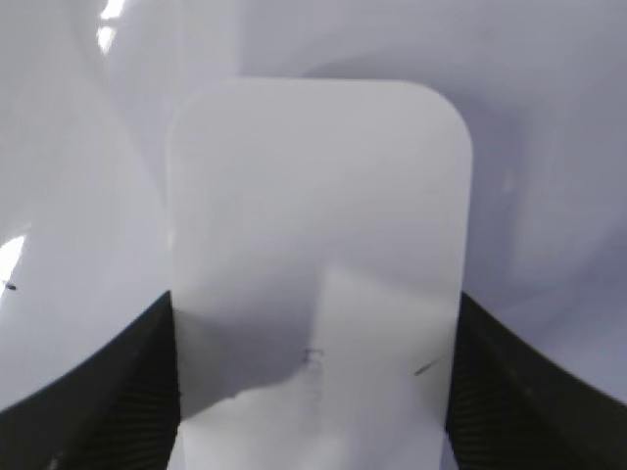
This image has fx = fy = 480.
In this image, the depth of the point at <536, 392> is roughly 7 centimeters.
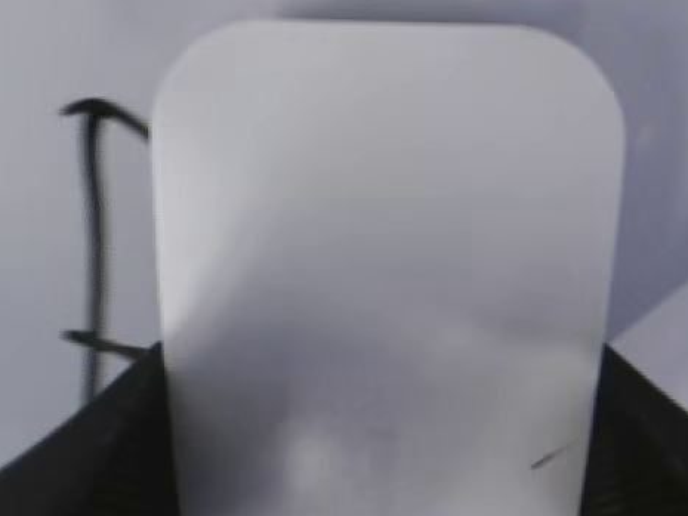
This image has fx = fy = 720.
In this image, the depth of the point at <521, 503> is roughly 11 centimeters.
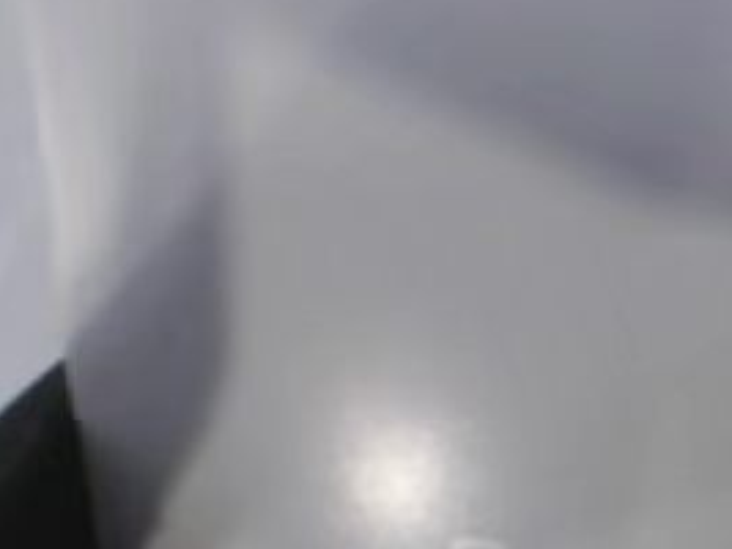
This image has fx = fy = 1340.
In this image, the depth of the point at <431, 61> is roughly 9 centimeters.
